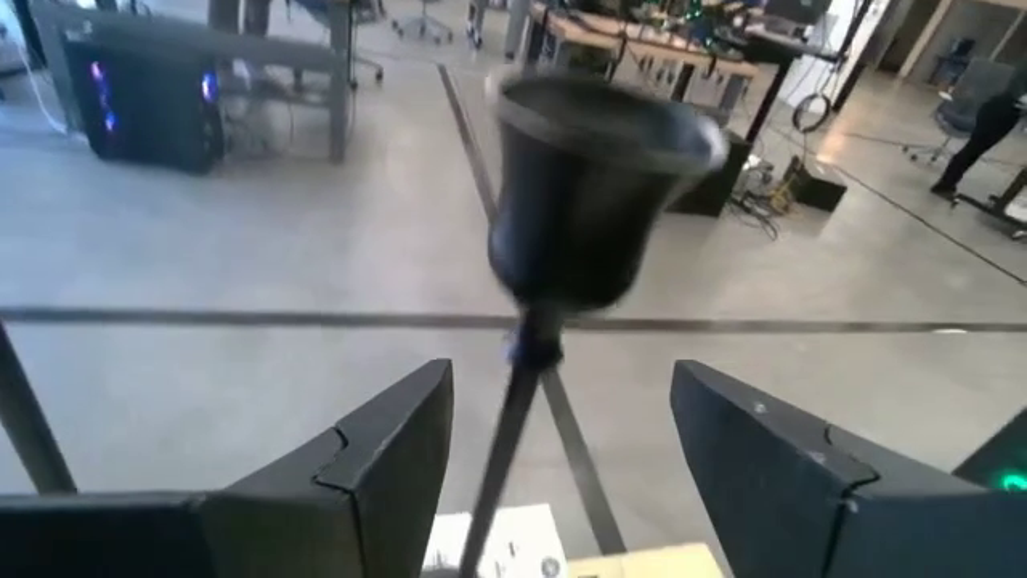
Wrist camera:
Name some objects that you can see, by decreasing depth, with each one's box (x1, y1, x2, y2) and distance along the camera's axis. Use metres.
- office chair: [392, 0, 454, 45], 5.325 m
- office chair: [902, 58, 1014, 164], 4.628 m
- black box: [785, 156, 847, 212], 3.894 m
- black box: [668, 132, 753, 217], 3.270 m
- wooden desk: [525, 2, 757, 116], 2.966 m
- black computer tower: [64, 34, 225, 173], 2.197 m

